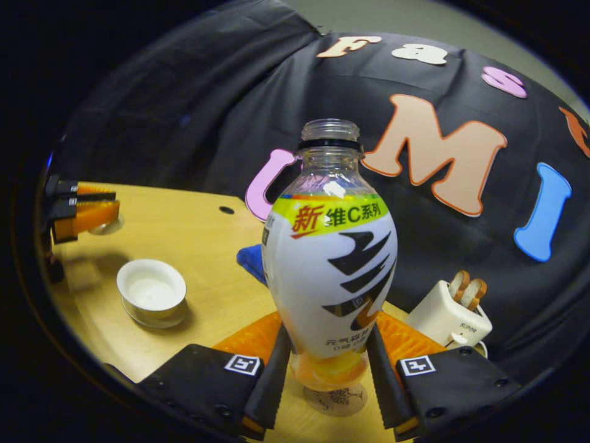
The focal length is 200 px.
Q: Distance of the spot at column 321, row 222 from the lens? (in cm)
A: 6.6
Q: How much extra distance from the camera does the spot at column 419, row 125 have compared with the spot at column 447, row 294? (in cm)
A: 19.3
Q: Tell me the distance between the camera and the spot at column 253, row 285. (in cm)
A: 37.2
